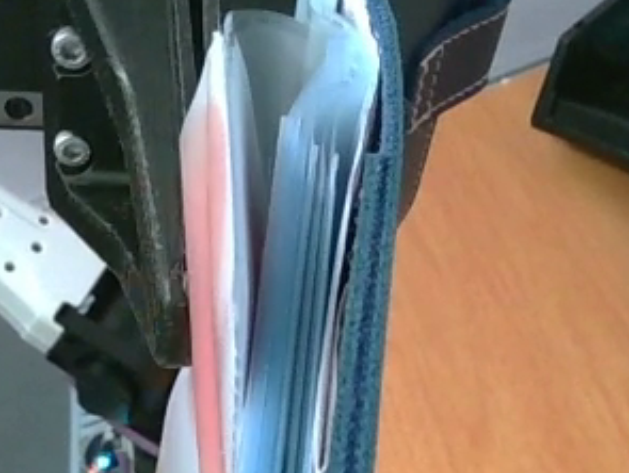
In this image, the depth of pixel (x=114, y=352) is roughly 45 centimeters.
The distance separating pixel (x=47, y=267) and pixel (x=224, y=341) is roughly 39 centimeters.
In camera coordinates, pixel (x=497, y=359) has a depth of 54 centimeters.
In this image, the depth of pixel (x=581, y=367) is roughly 52 centimeters.
